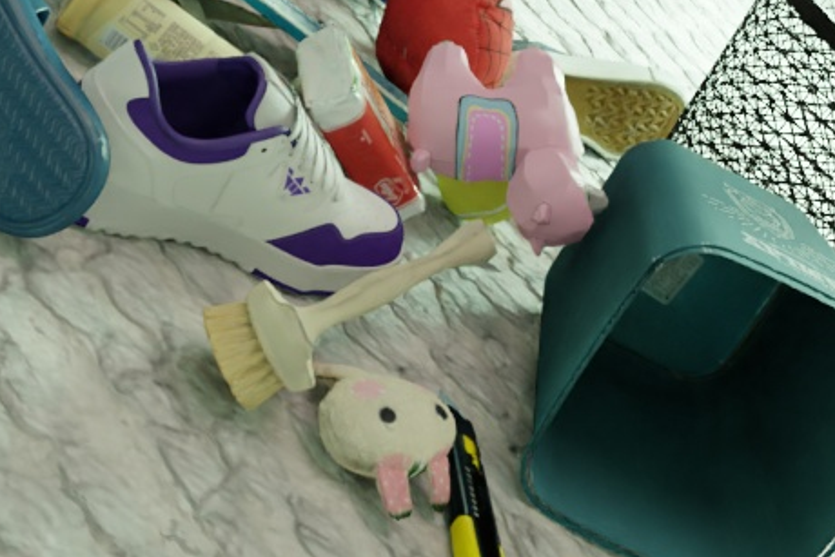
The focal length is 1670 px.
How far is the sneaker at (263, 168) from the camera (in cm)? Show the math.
Opposite edges: (103, 127), (402, 220)
Real size across the line of sight ≈ 17.4 cm
Size in pixels = √((402 - 103)² + (220 - 127)²) = 313 px
Distance = focal length × real size / size in pixels = 1670 × 17.4 / 313 = 92.8 cm
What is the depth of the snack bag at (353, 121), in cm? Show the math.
Opposite edges: (306, 38), (413, 216)
Real size across the line of sight ≈ 13.3 cm
Size in pixels = √((413 - 306)² + (216 - 38)²) = 208 px
Distance = focal length × real size / size in pixels = 1670 × 13.3 / 208 = 106.8 cm
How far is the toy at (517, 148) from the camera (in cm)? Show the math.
Opposite edges: (534, 47), (534, 254)
Real size across the line of sight ≈ 13.2 cm
Size in pixels = 254 - 47 = 207 px
Distance = focal length × real size / size in pixels = 1670 × 13.2 / 207 = 106.5 cm
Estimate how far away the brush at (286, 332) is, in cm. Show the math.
Opposite edges: (214, 356), (495, 252)
Real size across the line of sight ≈ 16.6 cm
Size in pixels = √((495 - 214)² + (356 - 252)²) = 300 px
Distance = focal length × real size / size in pixels = 1670 × 16.6 / 300 = 92.4 cm
